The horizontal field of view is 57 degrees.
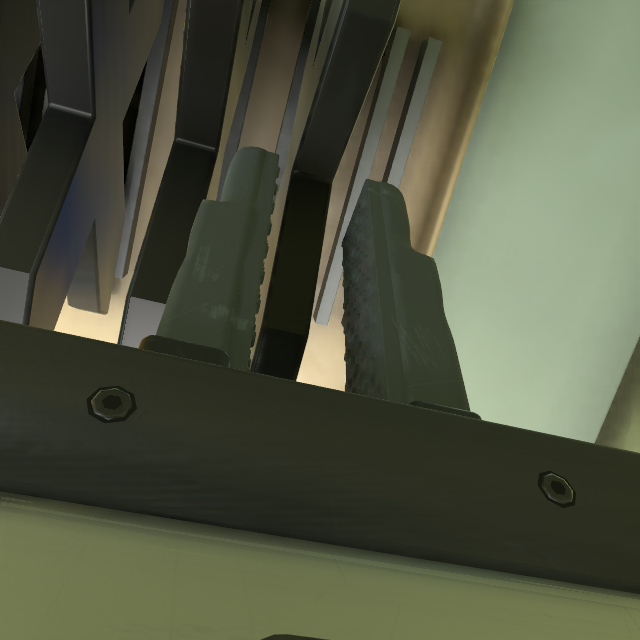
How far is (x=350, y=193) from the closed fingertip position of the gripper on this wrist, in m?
0.082

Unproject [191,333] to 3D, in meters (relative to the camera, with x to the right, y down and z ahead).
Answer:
(-0.019, 0.002, 0.087)

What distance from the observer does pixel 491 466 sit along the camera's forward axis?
0.067 m

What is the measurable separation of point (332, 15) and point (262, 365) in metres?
0.086

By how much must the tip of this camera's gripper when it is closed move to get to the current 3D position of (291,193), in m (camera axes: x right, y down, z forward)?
(-0.006, -0.003, 0.007)

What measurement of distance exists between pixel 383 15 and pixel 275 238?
61 mm

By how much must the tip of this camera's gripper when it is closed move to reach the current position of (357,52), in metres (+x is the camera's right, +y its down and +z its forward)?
(0.010, -0.029, -0.019)

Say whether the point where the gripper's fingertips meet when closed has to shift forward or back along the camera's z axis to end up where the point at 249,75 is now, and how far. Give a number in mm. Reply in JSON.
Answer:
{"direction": "forward", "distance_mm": 62}

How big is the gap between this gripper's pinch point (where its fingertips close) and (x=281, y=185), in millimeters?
42

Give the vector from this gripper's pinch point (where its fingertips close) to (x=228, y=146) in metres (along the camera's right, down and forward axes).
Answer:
(-0.032, -0.034, 0.068)

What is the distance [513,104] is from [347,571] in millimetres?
229

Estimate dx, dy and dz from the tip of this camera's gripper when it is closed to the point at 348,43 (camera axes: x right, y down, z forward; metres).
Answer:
(0.008, -0.030, -0.021)

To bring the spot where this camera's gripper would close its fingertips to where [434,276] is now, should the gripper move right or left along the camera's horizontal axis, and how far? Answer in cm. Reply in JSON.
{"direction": "right", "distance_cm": 2.5}

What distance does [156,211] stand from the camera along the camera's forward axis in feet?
0.474

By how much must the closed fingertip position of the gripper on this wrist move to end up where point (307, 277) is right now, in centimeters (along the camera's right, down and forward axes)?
(-0.1, 2.0, -0.2)

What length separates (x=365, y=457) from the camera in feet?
0.207

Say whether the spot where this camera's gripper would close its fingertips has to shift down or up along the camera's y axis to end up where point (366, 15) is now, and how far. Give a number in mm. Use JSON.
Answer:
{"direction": "up", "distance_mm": 34}

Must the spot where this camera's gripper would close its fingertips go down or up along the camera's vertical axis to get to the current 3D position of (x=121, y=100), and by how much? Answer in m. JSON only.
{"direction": "up", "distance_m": 0.034}

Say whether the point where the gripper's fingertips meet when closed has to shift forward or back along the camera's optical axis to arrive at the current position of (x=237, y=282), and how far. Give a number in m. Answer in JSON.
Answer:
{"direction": "back", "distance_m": 0.051}

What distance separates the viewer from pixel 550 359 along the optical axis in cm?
27.3
